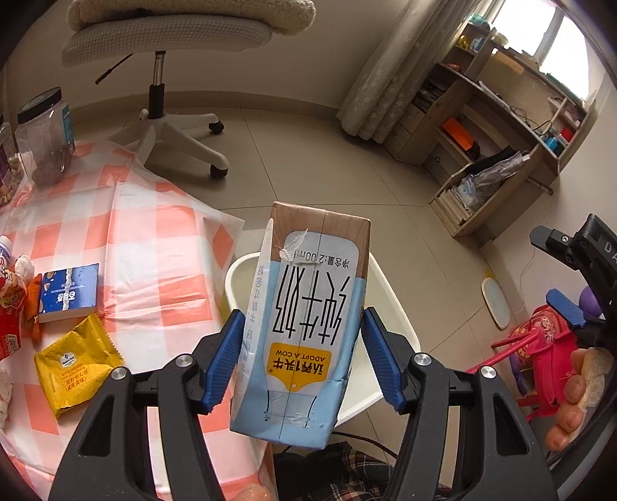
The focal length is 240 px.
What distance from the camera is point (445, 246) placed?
3.167 ft

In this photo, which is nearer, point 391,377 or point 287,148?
point 391,377

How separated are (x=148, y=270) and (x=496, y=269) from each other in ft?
4.95

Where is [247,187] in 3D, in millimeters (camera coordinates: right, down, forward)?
(-179, -215, 724)

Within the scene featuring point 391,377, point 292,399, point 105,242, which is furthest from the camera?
point 105,242

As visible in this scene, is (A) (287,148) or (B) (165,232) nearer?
(B) (165,232)

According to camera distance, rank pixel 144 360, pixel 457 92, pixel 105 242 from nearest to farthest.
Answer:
pixel 144 360 → pixel 105 242 → pixel 457 92

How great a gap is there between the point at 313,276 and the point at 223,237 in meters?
0.29

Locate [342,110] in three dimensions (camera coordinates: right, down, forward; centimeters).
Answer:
(22.1, -82.1, 115.6)

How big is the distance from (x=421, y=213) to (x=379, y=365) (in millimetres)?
1123

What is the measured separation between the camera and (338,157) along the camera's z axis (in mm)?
1048

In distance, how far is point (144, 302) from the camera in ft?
0.68

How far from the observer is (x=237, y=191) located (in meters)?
0.70

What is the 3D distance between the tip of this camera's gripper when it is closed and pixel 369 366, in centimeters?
30.8

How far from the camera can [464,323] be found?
2.407 ft

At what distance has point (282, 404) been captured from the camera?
3.66 inches

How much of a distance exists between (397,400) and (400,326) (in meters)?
0.28

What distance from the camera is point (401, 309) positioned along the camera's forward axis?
1.030 feet

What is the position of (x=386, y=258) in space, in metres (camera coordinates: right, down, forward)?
(0.279, 0.012, 0.770)

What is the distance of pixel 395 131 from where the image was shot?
4.024ft

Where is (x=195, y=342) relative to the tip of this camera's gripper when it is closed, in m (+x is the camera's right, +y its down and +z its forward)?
(-0.107, 0.051, 0.077)

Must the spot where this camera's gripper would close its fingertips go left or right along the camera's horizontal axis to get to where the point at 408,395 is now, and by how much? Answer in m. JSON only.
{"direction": "right", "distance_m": 0.034}

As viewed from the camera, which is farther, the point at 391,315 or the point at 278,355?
the point at 391,315

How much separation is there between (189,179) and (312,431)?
2.447 feet

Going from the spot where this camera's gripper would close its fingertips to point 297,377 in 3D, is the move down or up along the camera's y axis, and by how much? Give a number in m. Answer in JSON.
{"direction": "down", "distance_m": 0.019}

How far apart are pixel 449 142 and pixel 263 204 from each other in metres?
1.16

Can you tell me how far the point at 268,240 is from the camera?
105 mm
